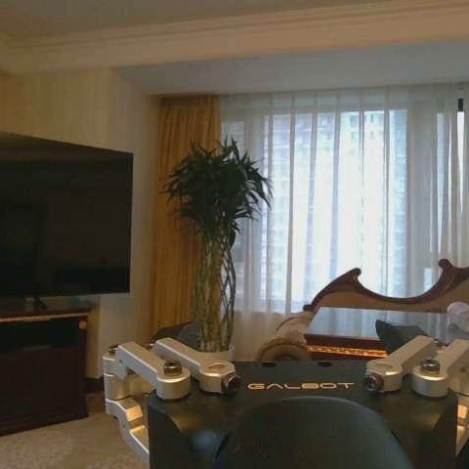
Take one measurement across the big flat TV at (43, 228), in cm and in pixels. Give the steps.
Actual span ≈ 89.9 cm
Opposite edges: (43, 140), (43, 296)
Span in pixels = 296 - 140 = 156 px
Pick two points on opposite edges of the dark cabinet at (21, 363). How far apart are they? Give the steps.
Actual span ≈ 58.6 cm
Opposite edges: (21, 320), (21, 430)
Span in pixels = 430 - 320 = 110 px
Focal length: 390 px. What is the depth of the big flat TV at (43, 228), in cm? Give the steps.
Depth = focal length · actual span / span in pixels = 390 · 89.9 / 156 = 224.8 cm
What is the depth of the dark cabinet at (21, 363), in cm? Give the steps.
Depth = focal length · actual span / span in pixels = 390 · 58.6 / 110 = 207.8 cm
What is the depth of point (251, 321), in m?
3.29
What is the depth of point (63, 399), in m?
2.17
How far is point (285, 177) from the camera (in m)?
3.25
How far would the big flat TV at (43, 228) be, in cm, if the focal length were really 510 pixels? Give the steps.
Depth = focal length · actual span / span in pixels = 510 · 89.9 / 156 = 293.9 cm
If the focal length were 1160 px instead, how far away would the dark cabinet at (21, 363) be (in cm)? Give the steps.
Depth = focal length · actual span / span in pixels = 1160 · 58.6 / 110 = 618.0 cm
